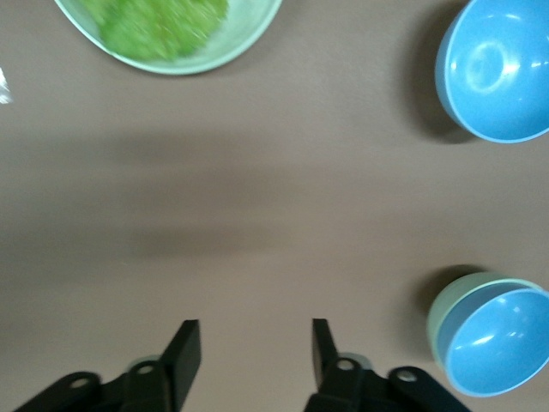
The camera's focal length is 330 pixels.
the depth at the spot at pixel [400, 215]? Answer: 36.2 cm
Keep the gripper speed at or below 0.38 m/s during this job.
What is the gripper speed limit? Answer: The gripper speed limit is 0.38 m/s.
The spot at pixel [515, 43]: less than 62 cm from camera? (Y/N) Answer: Y
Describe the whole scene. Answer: Two black gripper fingers reach in from the bottom over a plain greyish-beige surface. A pale green dish with leafy green contents is at the top, and a blue bowl is at the upper right. At the lower right, another blue bowl sits inside a pale green one.
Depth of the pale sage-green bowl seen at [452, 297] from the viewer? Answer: 34.9 cm
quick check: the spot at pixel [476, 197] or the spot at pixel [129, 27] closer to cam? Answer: the spot at pixel [129, 27]
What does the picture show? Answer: A black gripper over a plain surface with blue and pale green dishes, one of them holding something leafy and bright green.
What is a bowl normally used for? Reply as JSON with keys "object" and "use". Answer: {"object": "bowl", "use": "holding food"}
